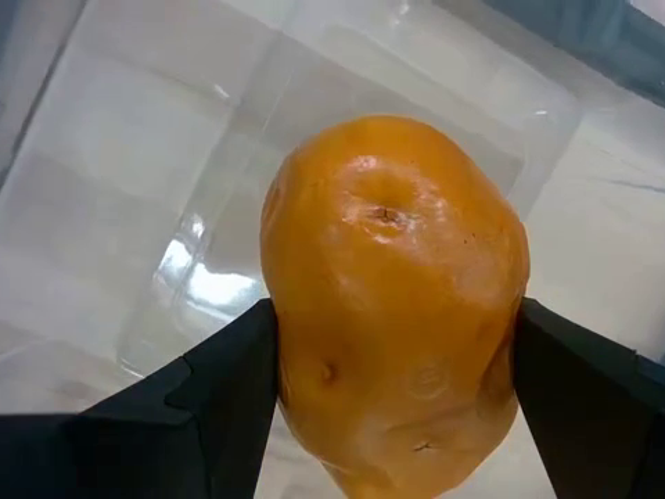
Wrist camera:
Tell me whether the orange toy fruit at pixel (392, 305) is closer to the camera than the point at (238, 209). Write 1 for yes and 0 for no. 1
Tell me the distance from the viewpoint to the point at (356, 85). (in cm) The camera is 19.4 cm from the point at (356, 85).
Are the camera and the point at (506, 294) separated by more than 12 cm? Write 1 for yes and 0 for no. 0
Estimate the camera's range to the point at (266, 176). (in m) About 0.199 m from the camera.
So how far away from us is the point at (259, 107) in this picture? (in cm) Estimated at 19.4 cm.
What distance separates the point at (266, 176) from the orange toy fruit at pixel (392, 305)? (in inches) Best guess: 5.0 in.
